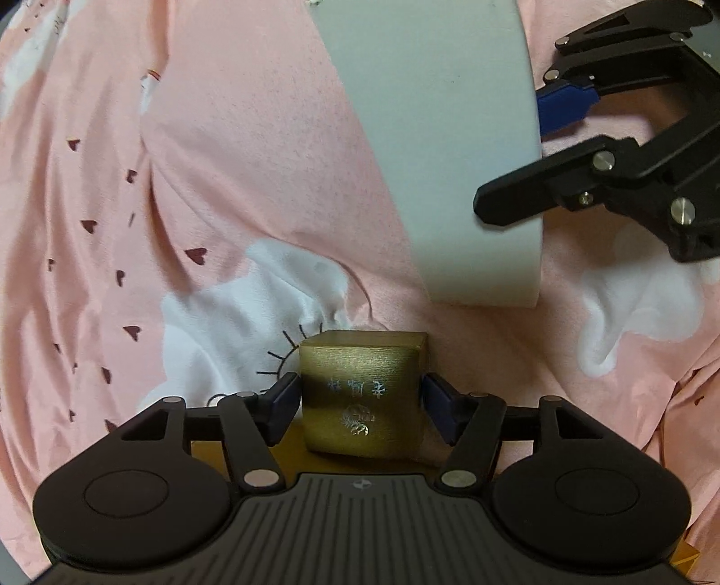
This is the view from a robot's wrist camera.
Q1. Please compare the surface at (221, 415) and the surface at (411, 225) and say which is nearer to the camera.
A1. the surface at (221, 415)

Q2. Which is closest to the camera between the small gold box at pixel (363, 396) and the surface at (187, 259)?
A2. the small gold box at pixel (363, 396)

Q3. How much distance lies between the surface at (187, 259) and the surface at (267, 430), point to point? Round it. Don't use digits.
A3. four inches

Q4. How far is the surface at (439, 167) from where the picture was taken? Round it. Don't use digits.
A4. four inches

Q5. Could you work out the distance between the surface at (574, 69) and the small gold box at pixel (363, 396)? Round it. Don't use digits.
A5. six inches

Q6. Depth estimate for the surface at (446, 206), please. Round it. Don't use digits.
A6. four inches

